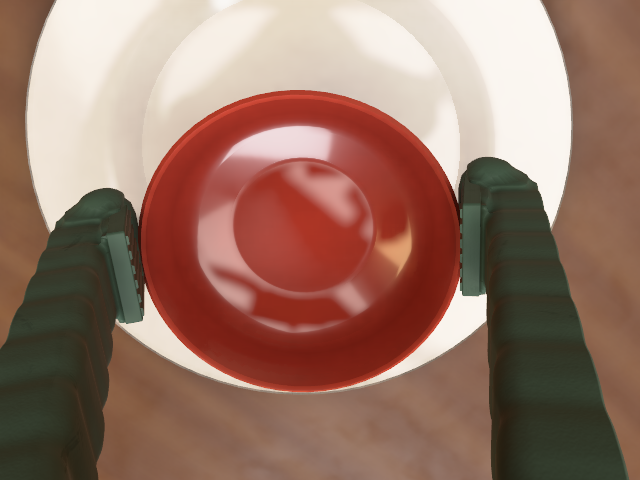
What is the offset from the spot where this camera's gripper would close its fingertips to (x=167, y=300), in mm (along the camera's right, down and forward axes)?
(-51, 29, 4)

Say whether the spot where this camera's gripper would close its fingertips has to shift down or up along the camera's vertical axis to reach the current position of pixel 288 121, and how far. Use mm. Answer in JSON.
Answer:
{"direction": "up", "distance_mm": 39}

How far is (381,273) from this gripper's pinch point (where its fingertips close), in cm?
4.5

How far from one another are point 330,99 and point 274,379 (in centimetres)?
11.4

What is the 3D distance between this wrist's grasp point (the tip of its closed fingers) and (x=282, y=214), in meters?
0.019

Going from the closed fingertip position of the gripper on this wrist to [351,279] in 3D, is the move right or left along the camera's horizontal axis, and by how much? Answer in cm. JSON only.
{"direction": "right", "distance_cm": 2.1}

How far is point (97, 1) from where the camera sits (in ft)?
0.949

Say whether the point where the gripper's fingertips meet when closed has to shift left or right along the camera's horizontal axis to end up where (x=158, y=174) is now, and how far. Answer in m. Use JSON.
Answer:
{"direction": "left", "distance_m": 0.049}

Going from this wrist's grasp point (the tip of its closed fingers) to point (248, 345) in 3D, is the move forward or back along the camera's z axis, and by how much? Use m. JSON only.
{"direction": "forward", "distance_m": 0.023}

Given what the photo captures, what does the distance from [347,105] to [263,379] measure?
114 millimetres

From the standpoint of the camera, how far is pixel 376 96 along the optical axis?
319 mm

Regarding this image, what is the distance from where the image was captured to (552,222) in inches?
13.09

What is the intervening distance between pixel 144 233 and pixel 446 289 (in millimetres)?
114

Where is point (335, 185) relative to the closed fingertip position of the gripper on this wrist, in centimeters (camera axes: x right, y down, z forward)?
(1.4, -1.6, 1.3)

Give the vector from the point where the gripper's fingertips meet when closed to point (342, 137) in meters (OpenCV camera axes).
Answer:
(0.016, -0.034, 0.001)

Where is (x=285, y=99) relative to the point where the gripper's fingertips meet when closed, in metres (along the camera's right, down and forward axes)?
(-0.004, -0.042, -0.027)

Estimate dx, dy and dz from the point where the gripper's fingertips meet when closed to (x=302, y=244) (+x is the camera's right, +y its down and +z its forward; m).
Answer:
(0.001, 0.007, 0.022)

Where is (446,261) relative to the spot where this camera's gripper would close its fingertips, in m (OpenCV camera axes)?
(0.056, 0.014, -0.001)

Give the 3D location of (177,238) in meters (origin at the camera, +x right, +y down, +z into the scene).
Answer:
(-0.057, -0.001, 0.244)

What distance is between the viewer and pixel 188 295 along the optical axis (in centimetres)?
24.8
